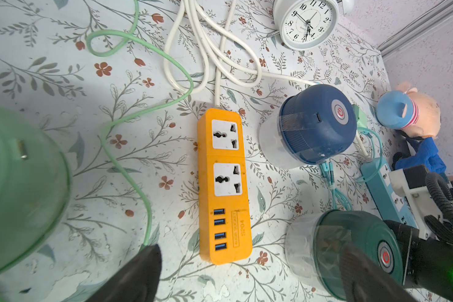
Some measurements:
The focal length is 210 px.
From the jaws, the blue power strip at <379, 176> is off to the right as seen in the photo.
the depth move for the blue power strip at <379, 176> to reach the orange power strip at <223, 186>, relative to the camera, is closer
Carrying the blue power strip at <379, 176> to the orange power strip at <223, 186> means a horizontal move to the left in the frame.
